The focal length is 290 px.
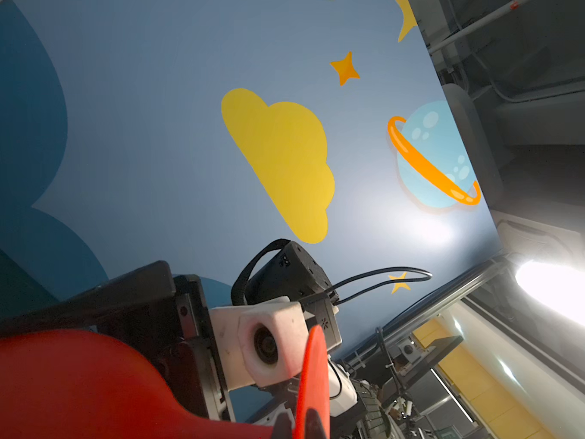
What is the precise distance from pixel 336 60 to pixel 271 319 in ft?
1.97

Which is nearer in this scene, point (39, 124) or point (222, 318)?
point (222, 318)

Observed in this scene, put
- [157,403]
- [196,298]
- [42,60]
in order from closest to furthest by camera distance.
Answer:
1. [157,403]
2. [196,298]
3. [42,60]

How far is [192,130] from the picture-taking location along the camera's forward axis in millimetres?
626

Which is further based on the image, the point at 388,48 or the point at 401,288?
the point at 401,288

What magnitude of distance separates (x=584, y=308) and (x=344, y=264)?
1.568 feet

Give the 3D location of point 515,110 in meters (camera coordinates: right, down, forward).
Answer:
(1.678, -0.746, 2.286)

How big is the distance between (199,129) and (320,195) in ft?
0.96

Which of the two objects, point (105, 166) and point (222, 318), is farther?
point (105, 166)

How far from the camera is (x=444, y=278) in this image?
782 millimetres

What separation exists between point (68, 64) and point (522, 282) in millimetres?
1018

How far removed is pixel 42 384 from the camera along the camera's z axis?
101 millimetres

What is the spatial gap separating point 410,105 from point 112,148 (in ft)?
2.08

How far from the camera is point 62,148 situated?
605 millimetres

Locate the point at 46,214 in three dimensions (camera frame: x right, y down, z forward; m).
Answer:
(-0.517, -0.008, 0.625)

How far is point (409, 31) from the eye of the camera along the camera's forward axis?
641 mm

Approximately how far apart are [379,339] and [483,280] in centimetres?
31.6

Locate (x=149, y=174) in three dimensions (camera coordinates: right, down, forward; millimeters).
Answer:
(-303, -83, 634)

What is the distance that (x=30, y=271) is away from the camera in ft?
2.11

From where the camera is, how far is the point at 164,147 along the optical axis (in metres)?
0.63

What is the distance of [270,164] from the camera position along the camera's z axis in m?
0.66

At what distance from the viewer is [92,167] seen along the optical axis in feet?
2.03

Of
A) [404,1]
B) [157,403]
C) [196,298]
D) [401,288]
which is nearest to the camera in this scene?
[157,403]
